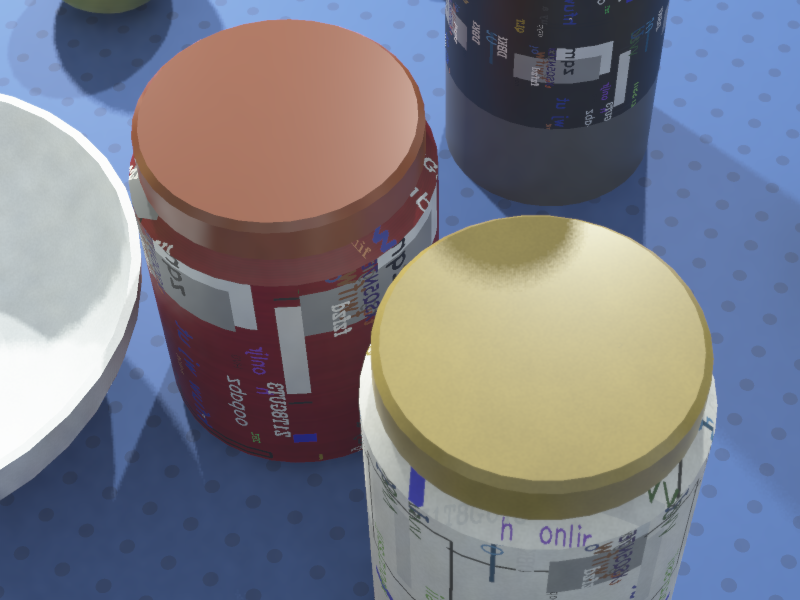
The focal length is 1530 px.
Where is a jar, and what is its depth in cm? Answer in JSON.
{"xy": [279, 224], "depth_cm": 39.9}
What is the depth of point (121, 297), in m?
0.491
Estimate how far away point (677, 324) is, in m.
0.340
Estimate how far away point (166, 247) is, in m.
0.420
